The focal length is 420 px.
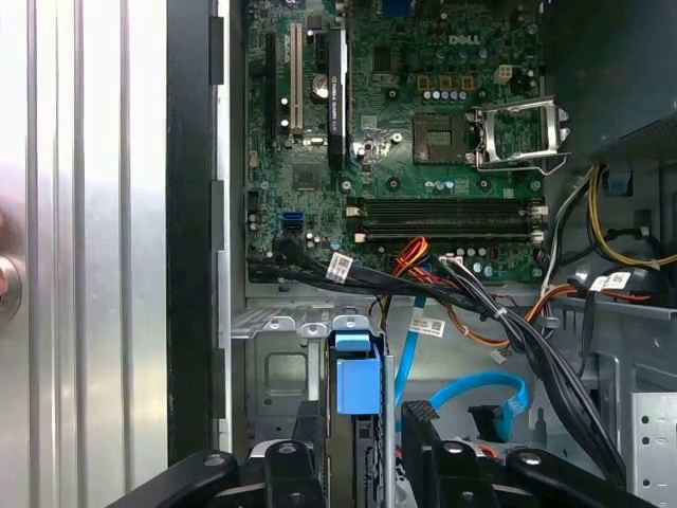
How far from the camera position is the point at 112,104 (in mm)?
358

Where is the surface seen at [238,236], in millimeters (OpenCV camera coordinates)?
(-72, -16, 311)

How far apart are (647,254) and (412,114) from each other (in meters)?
0.231

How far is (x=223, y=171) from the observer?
19.1 cm

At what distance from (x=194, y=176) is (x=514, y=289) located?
0.911ft

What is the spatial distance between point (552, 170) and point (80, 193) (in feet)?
1.273

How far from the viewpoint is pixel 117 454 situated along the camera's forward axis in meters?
0.354

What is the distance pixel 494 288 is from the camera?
1.148 ft

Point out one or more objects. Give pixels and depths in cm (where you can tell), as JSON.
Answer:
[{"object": "disk", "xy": [354, 373], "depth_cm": 20.1}, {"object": "loose blue flat wire", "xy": [515, 406]}]

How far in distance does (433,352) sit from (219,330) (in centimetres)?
22.2

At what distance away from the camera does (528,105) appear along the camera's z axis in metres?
0.328

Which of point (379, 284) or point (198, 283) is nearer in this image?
point (198, 283)

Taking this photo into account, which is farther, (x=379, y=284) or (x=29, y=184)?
(x=29, y=184)

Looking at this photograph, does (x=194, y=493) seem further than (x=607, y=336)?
No

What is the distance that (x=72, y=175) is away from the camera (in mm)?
356

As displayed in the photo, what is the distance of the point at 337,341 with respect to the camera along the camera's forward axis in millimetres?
198

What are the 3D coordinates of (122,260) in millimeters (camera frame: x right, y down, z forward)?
(-183, 2, 357)

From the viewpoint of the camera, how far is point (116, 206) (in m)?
0.357
